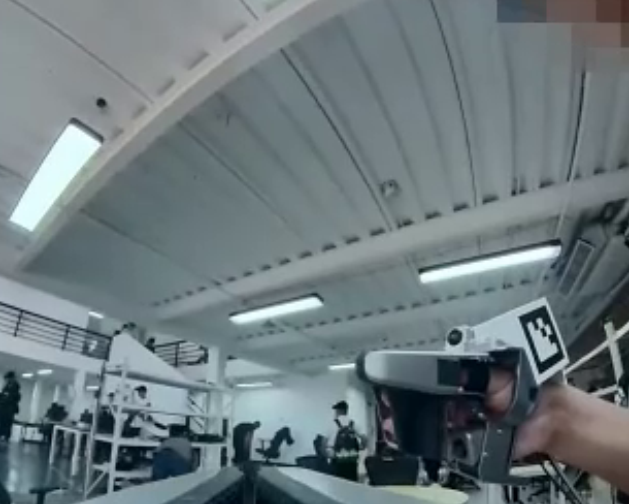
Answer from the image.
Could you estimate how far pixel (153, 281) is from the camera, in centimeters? 225cm
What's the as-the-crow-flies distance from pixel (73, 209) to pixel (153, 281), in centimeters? 88cm
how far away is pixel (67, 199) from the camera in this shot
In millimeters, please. 1524mm
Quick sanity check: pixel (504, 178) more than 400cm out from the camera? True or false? false
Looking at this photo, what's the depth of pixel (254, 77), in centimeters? 146cm
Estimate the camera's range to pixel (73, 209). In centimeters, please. 158cm
